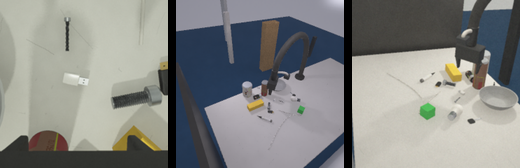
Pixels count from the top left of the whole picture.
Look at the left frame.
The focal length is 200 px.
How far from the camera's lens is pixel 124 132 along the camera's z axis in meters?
0.264

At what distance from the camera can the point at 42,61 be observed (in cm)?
23.8

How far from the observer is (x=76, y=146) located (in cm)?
26.5

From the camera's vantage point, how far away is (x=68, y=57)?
23.8cm

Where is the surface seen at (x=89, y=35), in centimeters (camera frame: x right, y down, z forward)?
(0.6, -5.8, 23.4)

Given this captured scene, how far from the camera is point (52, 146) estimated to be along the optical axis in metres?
0.220

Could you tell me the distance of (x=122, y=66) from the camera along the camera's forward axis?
244mm

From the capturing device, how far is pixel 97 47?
23.7cm

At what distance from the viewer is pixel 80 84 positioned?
9.32 inches

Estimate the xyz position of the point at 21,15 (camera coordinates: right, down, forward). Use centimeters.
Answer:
(-7.4, -8.1, 22.4)

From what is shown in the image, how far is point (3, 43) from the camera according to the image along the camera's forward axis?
23.0cm
